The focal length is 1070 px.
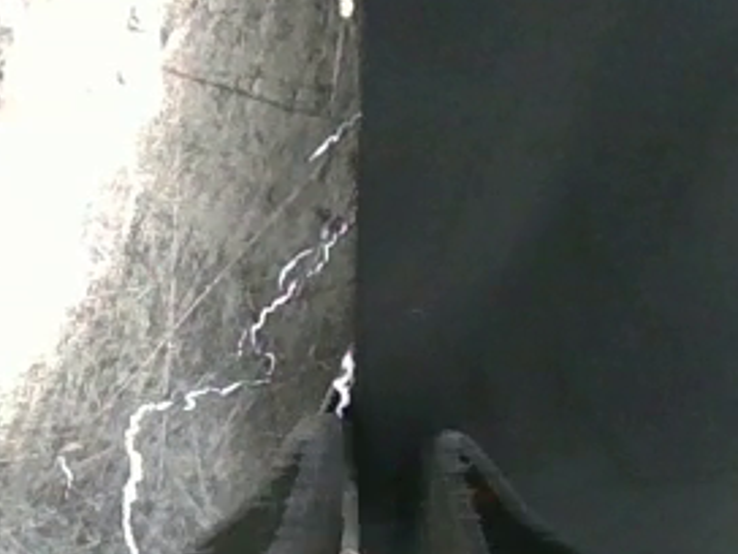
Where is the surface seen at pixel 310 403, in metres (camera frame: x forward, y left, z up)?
(0.152, 0.008, -0.018)

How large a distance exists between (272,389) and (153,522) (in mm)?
29

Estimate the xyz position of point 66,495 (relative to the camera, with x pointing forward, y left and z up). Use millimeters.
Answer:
(159, 45, -33)

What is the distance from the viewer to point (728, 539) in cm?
14.8

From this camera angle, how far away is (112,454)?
0.513ft

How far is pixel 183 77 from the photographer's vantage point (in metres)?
0.143

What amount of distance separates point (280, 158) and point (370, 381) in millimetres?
33

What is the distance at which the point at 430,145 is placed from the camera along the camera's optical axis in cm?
14.1

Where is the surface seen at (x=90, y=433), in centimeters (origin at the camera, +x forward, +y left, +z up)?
(15.6, 4.1, -2.3)

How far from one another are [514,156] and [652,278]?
2.5 centimetres

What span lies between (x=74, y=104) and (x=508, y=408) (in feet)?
0.238

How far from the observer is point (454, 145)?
14.1 centimetres

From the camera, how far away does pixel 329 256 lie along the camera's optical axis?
0.147 m

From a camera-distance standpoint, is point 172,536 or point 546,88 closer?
point 546,88

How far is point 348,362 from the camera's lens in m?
0.149

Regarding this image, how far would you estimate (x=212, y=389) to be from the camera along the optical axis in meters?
0.153

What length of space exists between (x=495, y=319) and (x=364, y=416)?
0.023 metres

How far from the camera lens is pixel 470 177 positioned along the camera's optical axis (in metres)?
0.141
